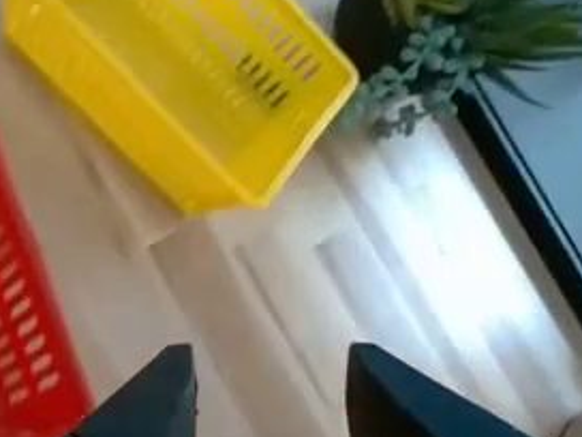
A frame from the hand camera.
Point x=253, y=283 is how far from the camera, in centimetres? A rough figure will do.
36
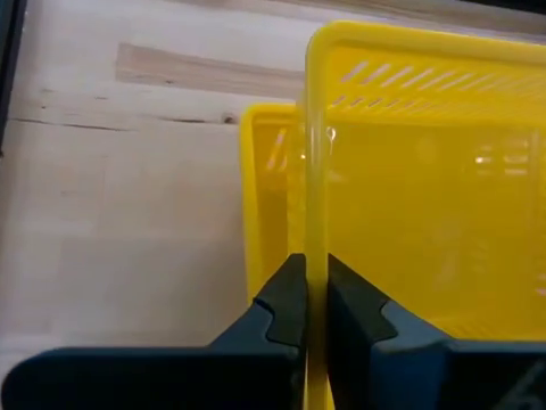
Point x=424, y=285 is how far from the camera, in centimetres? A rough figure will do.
18
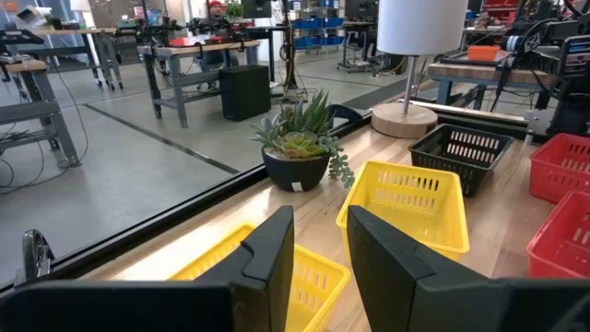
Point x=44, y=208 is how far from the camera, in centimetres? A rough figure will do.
196
